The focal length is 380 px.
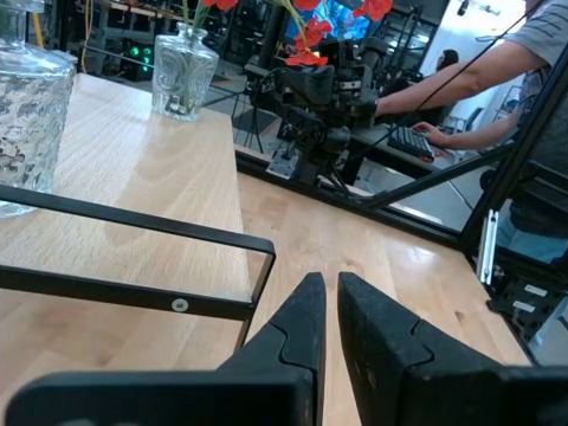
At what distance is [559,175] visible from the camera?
0.710 m

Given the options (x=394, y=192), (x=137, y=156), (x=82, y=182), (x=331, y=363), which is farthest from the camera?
(x=394, y=192)

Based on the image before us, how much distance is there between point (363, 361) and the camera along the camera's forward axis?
0.264 ft

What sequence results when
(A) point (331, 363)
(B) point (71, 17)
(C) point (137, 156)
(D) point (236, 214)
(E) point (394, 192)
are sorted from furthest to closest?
(B) point (71, 17), (E) point (394, 192), (A) point (331, 363), (C) point (137, 156), (D) point (236, 214)

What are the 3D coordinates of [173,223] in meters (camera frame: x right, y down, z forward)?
(-0.047, 0.004, 0.164)

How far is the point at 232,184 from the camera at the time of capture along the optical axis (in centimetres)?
31.8

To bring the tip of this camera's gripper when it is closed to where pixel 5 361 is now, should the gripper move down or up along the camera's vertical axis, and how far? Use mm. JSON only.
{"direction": "down", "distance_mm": 87}

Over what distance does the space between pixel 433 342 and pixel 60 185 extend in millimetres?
233

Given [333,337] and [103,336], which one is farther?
[333,337]

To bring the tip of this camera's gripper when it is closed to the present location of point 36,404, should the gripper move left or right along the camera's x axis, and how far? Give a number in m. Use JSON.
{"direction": "left", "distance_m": 0.036}

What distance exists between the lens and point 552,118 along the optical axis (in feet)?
2.174

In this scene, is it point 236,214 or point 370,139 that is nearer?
point 236,214

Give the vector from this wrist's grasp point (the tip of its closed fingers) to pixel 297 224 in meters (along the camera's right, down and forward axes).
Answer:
(0.011, -0.001, 0.539)

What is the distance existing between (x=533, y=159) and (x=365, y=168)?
54.0cm

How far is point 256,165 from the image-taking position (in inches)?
31.90

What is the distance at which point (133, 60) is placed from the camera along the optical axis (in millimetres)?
4431

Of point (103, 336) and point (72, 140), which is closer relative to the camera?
point (72, 140)

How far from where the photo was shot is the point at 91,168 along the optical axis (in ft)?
0.848

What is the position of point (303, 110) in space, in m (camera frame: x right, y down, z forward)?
(0.038, -0.198, 0.743)

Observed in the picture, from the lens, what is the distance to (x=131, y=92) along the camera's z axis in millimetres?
472

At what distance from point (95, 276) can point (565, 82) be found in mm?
770

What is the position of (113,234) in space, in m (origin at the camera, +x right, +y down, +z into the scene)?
(-0.087, 0.011, 0.198)

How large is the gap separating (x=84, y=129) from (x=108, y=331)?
17.1 centimetres

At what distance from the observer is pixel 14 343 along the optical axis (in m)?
0.293

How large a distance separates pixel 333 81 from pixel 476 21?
4913 millimetres

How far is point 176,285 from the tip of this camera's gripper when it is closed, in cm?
9.6

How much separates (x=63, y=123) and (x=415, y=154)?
1.161m
